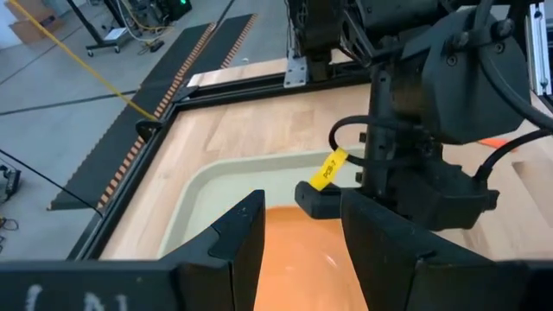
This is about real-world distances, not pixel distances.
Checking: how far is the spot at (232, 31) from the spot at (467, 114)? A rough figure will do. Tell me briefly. Just about 13 feet.
